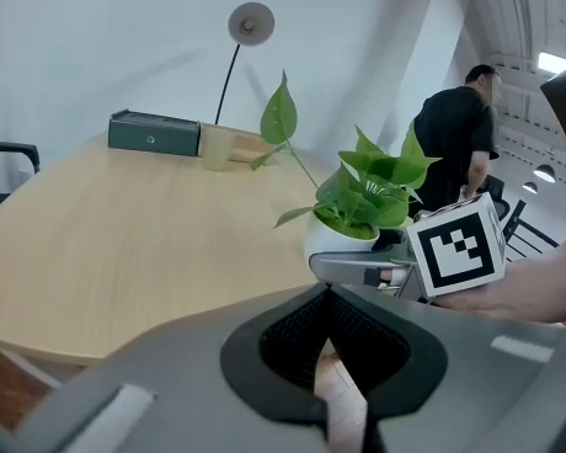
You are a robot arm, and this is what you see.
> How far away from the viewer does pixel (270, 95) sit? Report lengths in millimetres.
851 millimetres
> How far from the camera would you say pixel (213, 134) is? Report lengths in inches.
16 inches
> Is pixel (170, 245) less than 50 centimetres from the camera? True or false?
true
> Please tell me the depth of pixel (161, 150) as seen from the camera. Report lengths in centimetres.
44 centimetres
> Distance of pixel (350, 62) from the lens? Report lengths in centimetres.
84 centimetres
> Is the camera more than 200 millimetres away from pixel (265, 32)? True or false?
true
